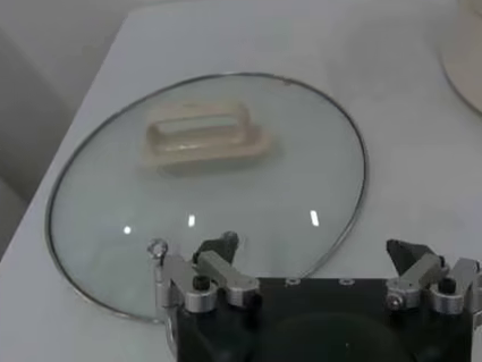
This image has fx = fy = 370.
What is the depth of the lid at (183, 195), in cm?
31.8
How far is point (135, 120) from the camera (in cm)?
39.8
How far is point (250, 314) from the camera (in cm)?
14.0
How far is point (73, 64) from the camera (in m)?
0.67
